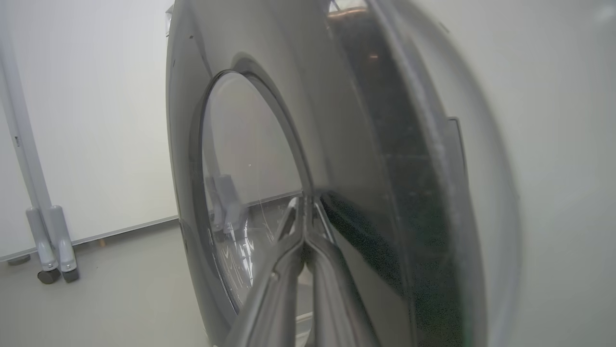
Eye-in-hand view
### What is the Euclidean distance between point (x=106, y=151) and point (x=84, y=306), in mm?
599 mm.

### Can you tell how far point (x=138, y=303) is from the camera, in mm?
707 mm.

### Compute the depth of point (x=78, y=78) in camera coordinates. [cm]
87.6 cm.

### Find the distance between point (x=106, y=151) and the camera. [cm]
97.7 cm.

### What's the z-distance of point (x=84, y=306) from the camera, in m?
0.681 m.

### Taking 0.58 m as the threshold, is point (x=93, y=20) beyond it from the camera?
Yes.

